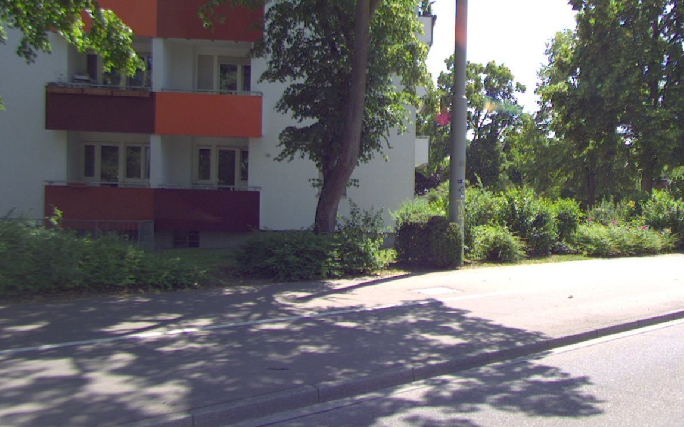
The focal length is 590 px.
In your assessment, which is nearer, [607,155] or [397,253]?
[397,253]

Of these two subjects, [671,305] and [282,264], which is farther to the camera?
[282,264]

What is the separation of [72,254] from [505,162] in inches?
1829

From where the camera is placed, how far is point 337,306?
7949 mm

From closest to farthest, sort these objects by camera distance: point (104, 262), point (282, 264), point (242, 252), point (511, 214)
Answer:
point (104, 262)
point (282, 264)
point (242, 252)
point (511, 214)

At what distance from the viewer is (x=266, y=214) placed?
58.4 feet

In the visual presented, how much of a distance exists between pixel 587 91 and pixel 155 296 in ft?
83.7

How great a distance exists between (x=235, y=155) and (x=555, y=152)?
30709mm

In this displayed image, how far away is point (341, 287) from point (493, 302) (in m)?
2.41

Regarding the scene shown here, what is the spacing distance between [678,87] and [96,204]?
24271mm

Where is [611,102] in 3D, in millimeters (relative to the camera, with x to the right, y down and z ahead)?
(12852, -5134, 26948)

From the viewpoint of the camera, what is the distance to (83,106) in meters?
17.5

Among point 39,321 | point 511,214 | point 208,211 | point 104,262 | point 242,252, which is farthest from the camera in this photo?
point 208,211

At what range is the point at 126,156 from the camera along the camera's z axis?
18.8 metres

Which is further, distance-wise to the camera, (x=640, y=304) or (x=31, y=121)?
(x=31, y=121)

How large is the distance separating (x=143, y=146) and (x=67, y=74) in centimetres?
274

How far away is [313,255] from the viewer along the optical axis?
1068 centimetres

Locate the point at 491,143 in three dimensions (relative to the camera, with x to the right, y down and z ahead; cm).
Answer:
(1278, -573, 4926)

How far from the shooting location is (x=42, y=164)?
18.0 metres

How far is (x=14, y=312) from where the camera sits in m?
7.30

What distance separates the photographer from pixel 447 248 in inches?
487

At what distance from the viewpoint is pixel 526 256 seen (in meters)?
14.9

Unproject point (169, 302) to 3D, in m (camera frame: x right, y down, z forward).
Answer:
(-2.21, 1.11, 7.99)
